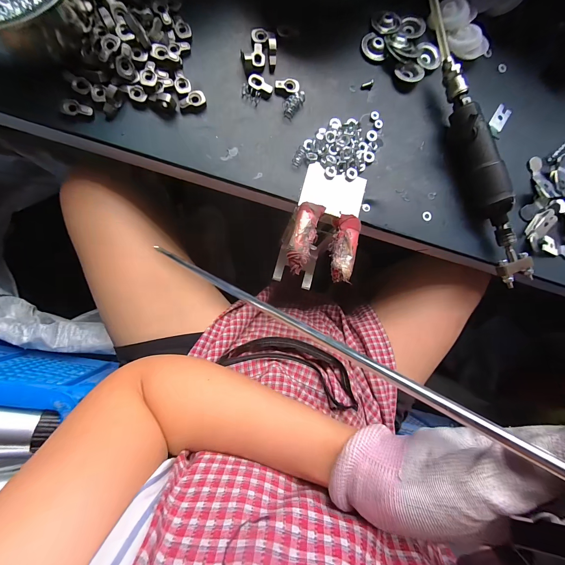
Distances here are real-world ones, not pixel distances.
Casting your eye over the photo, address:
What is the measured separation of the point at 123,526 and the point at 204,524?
0.04 m

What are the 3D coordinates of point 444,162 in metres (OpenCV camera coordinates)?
(0.215, -0.159, 0.351)

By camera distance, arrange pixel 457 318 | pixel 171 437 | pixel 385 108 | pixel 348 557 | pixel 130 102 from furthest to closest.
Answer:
pixel 457 318 > pixel 385 108 > pixel 130 102 > pixel 171 437 > pixel 348 557

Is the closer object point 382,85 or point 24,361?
point 382,85

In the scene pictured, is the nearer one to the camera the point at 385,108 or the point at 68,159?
the point at 385,108

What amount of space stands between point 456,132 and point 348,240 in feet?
0.67

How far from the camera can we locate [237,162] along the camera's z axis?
1.019 feet

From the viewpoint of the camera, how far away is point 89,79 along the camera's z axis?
0.28 meters

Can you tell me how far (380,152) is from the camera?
336 mm

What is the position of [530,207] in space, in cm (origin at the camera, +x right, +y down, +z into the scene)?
(34.1, -10.3, 36.2)

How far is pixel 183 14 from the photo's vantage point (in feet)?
0.99

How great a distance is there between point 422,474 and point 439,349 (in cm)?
34.9

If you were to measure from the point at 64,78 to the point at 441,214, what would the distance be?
0.46m

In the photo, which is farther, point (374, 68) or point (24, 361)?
point (24, 361)

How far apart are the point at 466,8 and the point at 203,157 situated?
1.294ft

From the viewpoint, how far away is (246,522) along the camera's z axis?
0.15m

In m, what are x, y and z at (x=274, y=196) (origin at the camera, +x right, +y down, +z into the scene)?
(-0.010, -0.104, 0.321)

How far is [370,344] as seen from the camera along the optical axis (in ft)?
1.35

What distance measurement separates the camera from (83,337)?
49.2cm

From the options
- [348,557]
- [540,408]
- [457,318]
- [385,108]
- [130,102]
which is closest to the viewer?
[348,557]

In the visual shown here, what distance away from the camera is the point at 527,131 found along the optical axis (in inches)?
15.81

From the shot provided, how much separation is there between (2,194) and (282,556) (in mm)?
701

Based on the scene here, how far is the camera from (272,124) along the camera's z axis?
1.048 ft
